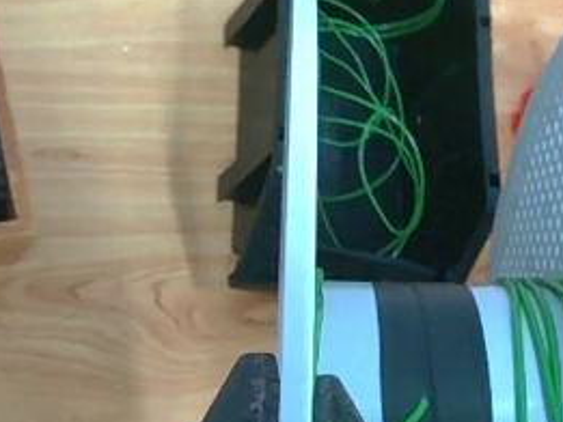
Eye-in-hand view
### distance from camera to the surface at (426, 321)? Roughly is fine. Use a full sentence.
The distance between the lens and the surface at (426, 321) is 17 cm.

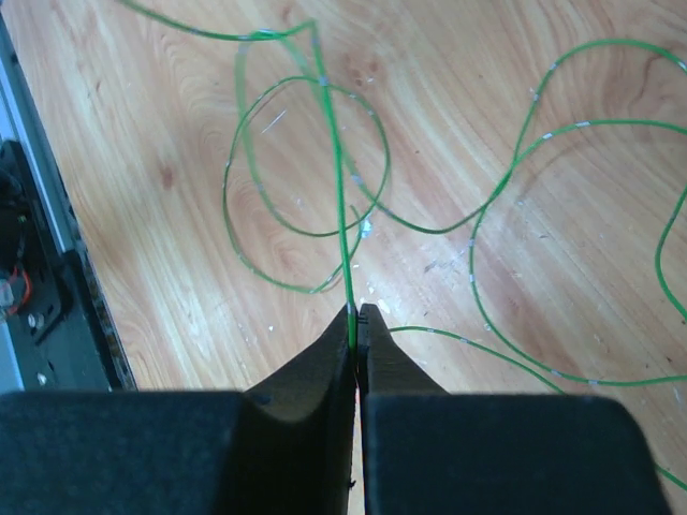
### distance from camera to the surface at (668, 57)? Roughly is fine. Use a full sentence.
The distance between the lens and the surface at (668, 57) is 16 cm.

